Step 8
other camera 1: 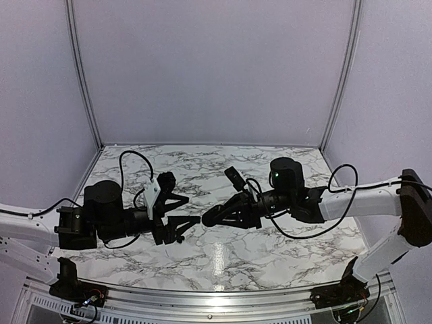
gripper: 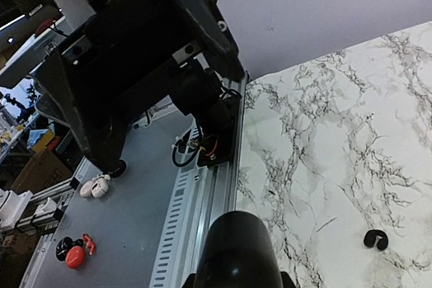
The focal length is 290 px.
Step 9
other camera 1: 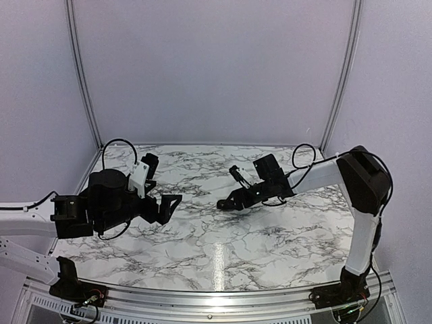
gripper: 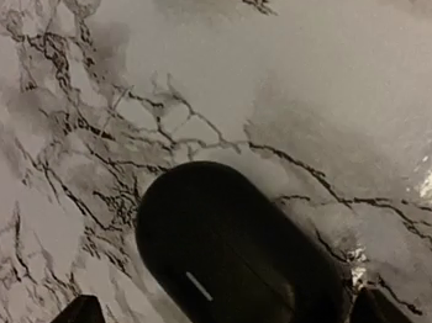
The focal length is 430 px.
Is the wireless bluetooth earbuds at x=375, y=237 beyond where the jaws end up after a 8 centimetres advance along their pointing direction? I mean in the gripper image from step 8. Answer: yes
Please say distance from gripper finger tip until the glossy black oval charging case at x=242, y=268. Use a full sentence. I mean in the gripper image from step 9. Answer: Measured at the fingertips, my distance to the glossy black oval charging case at x=242, y=268 is 1.3 centimetres.
